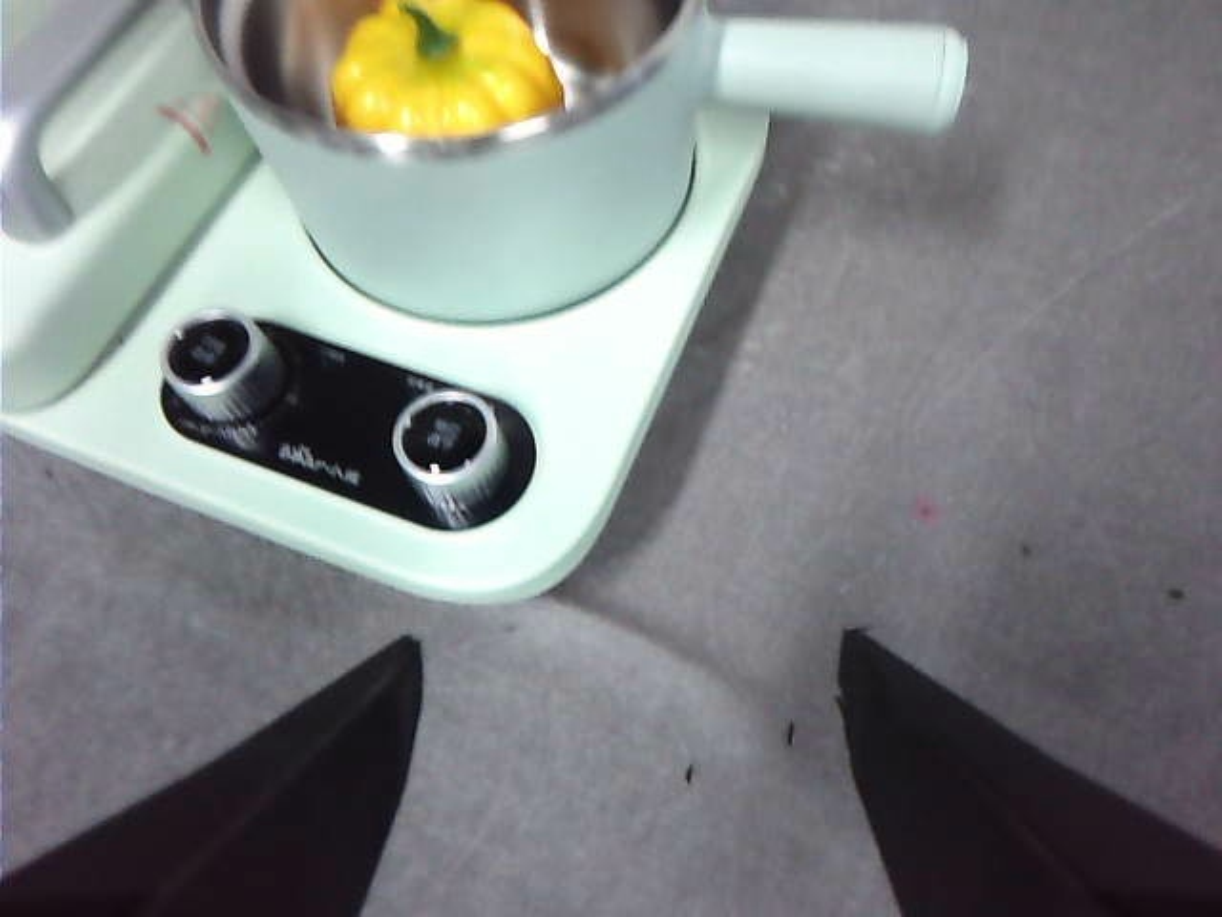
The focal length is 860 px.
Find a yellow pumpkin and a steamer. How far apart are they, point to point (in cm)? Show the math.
Yellow pumpkin: at (443, 71), depth ~ 29.1 cm
Steamer: at (501, 201), depth ~ 25.1 cm
Difference across the image ~ 6.0 cm
Depth difference = 29.1 - 25.1 = 4.0 cm
Total distance = sqrt(difference across the image**2 + depth difference**2) = sqrt(6.0**2 + 4.0**2) = 7.2 cm
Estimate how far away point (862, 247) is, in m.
0.38
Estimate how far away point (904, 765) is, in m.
0.10
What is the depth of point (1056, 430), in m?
0.34
